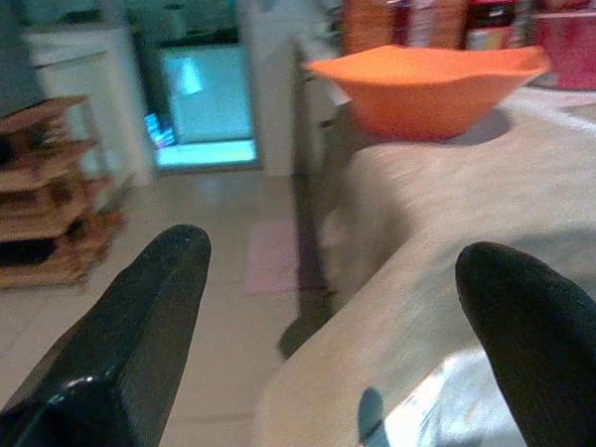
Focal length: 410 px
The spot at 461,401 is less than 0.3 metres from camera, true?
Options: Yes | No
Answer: Yes
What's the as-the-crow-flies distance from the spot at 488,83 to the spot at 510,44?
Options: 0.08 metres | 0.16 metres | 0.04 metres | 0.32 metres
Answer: 0.32 metres
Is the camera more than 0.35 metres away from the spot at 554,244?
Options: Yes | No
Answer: No
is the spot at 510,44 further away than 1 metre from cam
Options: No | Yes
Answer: No
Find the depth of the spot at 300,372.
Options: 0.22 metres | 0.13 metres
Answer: 0.22 metres
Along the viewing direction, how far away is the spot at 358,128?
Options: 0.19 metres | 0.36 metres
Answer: 0.36 metres
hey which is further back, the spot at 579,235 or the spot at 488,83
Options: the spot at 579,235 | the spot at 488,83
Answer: the spot at 488,83
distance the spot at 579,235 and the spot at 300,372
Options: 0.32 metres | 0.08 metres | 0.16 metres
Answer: 0.16 metres
